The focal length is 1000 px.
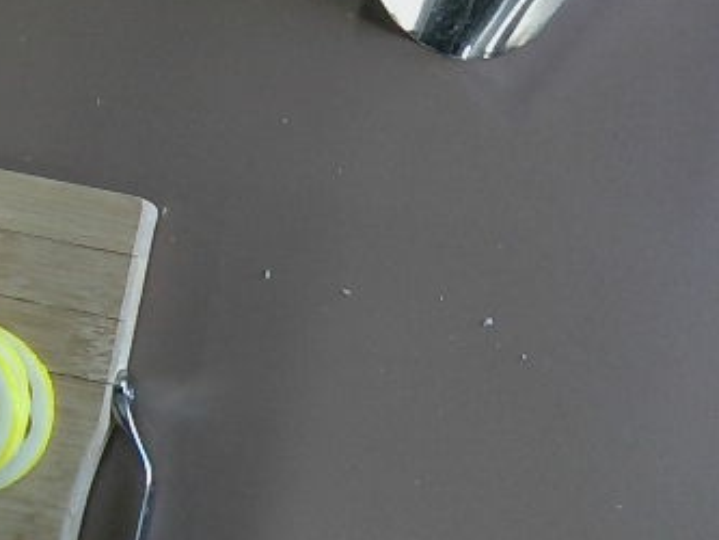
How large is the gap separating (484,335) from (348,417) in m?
0.057

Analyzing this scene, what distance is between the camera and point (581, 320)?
353 millimetres

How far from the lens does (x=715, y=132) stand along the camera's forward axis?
1.167 ft

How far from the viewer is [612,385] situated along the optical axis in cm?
35.1

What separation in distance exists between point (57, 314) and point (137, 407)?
0.043 m

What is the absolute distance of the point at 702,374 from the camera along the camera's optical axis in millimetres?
349

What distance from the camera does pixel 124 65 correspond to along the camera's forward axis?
37.1 centimetres

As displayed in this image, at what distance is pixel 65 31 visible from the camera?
1.223ft

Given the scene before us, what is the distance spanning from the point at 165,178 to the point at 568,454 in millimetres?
176

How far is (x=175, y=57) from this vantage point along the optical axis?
1.213ft

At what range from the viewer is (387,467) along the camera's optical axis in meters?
0.353

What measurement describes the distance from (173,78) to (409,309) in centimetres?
11.9

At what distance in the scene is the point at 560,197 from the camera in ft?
1.172

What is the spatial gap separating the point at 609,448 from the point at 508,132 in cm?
11.9

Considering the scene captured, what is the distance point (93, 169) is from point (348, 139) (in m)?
0.092

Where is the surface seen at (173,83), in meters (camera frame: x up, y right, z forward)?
(0.067, -0.067, 0.369)

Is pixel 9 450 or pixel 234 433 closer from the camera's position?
pixel 9 450

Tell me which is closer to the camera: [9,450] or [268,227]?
[9,450]

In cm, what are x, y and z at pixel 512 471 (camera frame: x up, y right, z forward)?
(-7.2, 5.5, 35.1)

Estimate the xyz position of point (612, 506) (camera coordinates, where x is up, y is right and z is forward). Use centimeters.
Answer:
(-8.4, 9.0, 34.7)

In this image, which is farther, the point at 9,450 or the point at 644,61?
the point at 644,61
